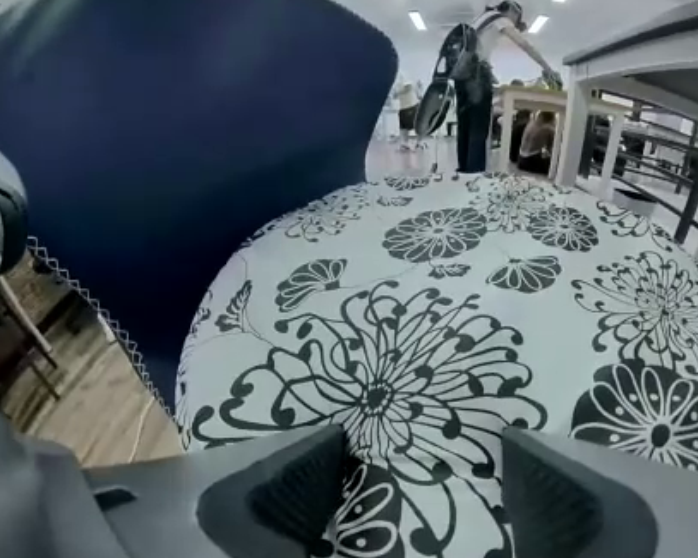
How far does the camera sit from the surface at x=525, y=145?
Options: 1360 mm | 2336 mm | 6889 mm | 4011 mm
2336 mm
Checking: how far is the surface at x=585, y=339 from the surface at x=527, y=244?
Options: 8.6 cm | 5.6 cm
8.6 cm
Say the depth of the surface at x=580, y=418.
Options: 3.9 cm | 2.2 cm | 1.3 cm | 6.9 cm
6.9 cm
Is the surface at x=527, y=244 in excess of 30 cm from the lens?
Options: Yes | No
No
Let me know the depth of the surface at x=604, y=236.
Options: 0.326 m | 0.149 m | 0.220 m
0.149 m
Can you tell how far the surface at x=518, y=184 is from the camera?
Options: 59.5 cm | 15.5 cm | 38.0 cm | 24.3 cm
24.3 cm
